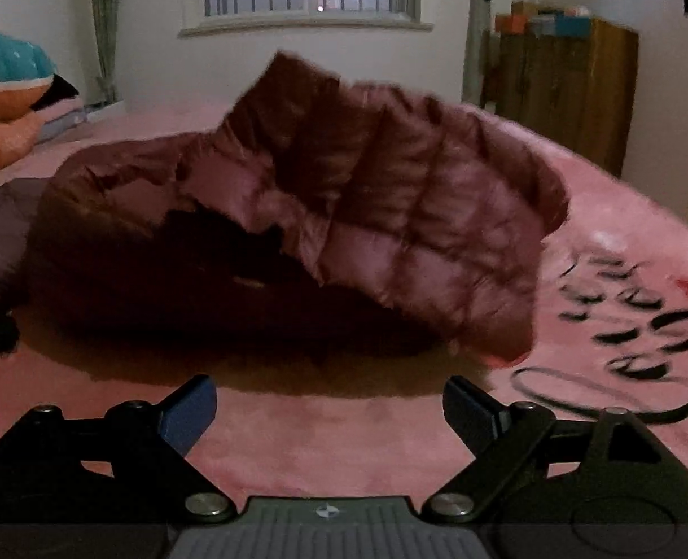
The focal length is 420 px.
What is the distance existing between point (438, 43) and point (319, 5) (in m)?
0.754

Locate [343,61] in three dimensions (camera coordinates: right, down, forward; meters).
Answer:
(-0.013, -1.269, 2.192)

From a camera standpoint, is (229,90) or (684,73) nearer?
(684,73)

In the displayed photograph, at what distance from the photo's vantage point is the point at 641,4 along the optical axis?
1083 millimetres

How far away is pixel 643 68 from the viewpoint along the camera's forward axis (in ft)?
3.972

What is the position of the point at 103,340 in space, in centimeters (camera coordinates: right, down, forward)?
(-22.6, 5.6, 34.2)

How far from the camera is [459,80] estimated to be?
224.9cm

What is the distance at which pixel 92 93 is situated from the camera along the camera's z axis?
2077 mm

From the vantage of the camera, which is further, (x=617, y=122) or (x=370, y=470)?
(x=617, y=122)

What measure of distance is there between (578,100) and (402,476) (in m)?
1.738

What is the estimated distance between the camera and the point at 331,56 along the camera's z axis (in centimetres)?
217.8

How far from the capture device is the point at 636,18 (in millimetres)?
1146

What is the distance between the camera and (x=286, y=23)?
2058 millimetres

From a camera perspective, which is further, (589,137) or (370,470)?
(589,137)

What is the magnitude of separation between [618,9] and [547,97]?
586mm

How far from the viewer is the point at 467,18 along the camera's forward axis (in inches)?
80.13

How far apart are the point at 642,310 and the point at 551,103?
1643mm
